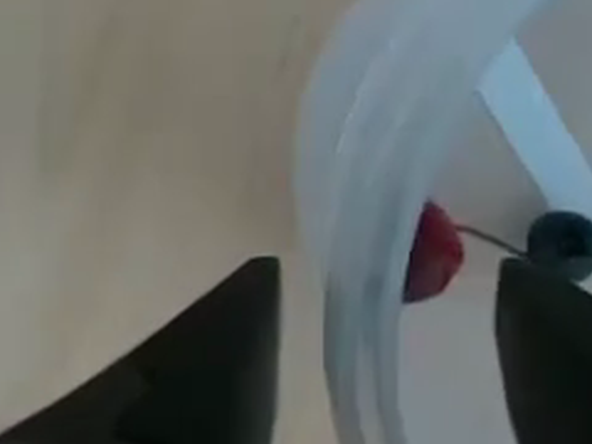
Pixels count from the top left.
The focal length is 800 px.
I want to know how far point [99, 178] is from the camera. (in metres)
It's roughly 0.15 metres from the lens.

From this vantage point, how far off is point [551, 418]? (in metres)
0.09 metres, roughly.

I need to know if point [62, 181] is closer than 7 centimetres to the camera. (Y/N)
N

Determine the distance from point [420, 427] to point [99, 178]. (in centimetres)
About 9 centimetres.

